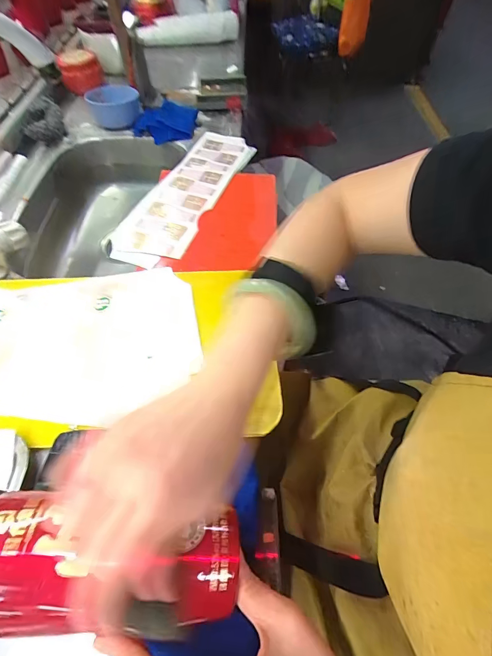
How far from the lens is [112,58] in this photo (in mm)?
854

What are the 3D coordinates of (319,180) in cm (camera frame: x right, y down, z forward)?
(24.8, -49.7, 112.3)

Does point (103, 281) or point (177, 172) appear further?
point (177, 172)

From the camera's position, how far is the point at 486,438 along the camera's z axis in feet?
0.588

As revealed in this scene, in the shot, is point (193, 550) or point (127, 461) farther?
point (193, 550)

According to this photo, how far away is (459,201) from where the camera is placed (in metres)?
0.203

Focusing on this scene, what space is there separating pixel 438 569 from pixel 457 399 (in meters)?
0.095

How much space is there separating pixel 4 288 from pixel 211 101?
0.637m

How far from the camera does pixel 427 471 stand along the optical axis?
20.4cm

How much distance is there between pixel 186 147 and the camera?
718 mm

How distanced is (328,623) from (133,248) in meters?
0.559

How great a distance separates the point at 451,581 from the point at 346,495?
209mm

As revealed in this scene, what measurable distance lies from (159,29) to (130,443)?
4.348 ft

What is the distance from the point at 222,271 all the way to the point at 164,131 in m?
0.445

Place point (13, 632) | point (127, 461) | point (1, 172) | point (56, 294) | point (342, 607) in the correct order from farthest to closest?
1. point (1, 172)
2. point (56, 294)
3. point (342, 607)
4. point (13, 632)
5. point (127, 461)

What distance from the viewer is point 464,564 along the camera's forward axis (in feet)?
0.502

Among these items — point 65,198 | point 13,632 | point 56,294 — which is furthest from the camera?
point 65,198

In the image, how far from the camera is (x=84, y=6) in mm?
1147

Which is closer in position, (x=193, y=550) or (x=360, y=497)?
(x=193, y=550)

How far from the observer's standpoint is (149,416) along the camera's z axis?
19.4 centimetres

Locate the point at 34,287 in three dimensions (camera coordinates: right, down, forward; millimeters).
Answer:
(-300, -58, 473)

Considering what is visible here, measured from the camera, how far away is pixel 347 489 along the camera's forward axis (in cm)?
36.2

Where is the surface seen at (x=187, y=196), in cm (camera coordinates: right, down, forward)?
(-10.4, -23.7, 59.9)
